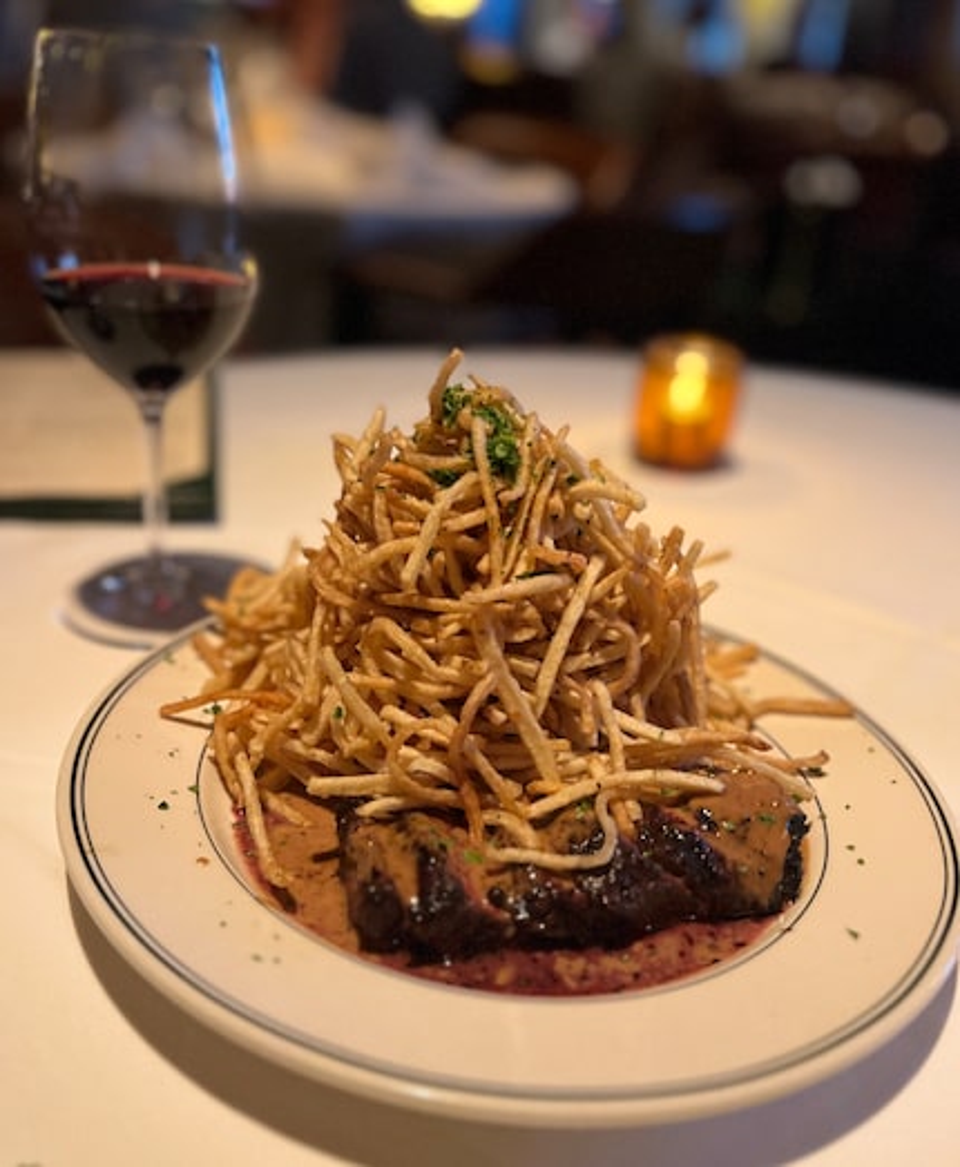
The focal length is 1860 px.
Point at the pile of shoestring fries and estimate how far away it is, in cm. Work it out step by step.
Pixel: (478, 648)
Opposite edges: (204, 634), (840, 708)
Span in the image = sqrt((840 - 204)^2 + (708 - 634)^2) = 640 px
Actual span: about 19.3 cm
Depth = focal length * actual span / span in the image = 1860 * 19.3 / 640 = 56.1 cm
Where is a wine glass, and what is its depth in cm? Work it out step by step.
Pixel: (137, 266)
Opposite edges: (123, 34), (159, 637)
Span in the image = sqrt((159 - 123)^2 + (637 - 34)^2) = 604 px
Actual span: about 22.9 cm
Depth = focal length * actual span / span in the image = 1860 * 22.9 / 604 = 70.5 cm
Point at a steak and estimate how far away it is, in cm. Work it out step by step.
Pixel: (572, 909)
Opposite edges: (349, 900), (800, 851)
Span in the image = sqrt((800 - 349)^2 + (900 - 851)^2) = 454 px
Actual span: about 12.4 cm
Depth = focal length * actual span / span in the image = 1860 * 12.4 / 454 = 50.8 cm
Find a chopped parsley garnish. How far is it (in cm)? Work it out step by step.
Pixel: (494, 429)
Opposite edges: (449, 387), (519, 467)
Span in the image = sqrt((519 - 449)^2 + (467 - 387)^2) = 106 px
Actual span: about 3.3 cm
Depth = focal length * actual span / span in the image = 1860 * 3.3 / 106 = 57.9 cm
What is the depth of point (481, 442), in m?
0.562
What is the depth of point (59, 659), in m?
0.656
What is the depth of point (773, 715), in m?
0.614
